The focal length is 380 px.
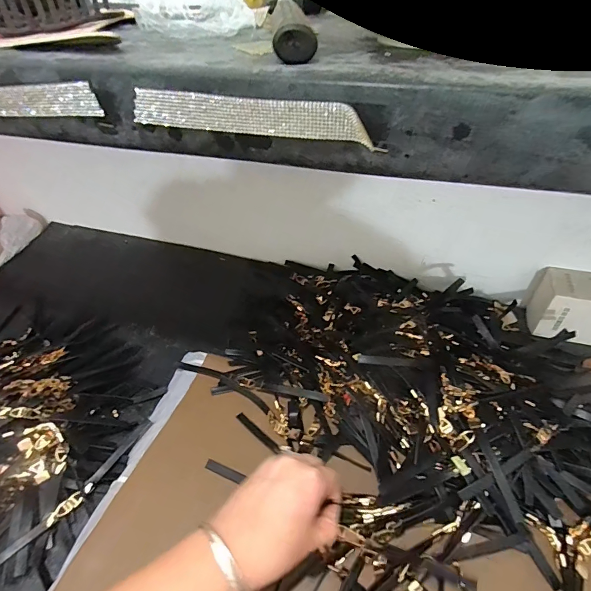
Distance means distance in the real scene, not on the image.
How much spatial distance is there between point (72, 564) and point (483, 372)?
1.545 ft

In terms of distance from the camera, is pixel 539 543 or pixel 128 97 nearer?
pixel 128 97

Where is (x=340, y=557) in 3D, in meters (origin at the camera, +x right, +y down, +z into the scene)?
(0.041, 0.238, 0.349)

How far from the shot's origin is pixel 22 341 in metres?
0.553

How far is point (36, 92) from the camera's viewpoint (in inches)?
9.82

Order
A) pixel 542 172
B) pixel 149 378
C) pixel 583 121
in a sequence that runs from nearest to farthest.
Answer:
pixel 583 121, pixel 542 172, pixel 149 378

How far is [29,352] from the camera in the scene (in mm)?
533

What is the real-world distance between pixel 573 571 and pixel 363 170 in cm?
39.2

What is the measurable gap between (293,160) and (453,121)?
0.091 meters

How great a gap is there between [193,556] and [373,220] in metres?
0.489

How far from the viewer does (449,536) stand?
35.7cm

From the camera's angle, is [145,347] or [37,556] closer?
[37,556]

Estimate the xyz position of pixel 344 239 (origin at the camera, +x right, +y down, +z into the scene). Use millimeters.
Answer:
(81, -92, 631)

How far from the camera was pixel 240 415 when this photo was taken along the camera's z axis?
462mm

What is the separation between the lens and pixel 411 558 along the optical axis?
346 millimetres

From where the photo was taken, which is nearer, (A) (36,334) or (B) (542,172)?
(B) (542,172)

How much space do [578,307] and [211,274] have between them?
650mm

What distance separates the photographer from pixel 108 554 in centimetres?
36.5

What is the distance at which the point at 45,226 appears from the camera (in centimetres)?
79.2

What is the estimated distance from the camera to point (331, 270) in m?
0.673

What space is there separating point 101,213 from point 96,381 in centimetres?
47.8

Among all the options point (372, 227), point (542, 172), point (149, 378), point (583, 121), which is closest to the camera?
point (583, 121)

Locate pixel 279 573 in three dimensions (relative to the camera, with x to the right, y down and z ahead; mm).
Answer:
(-11, 193, 267)
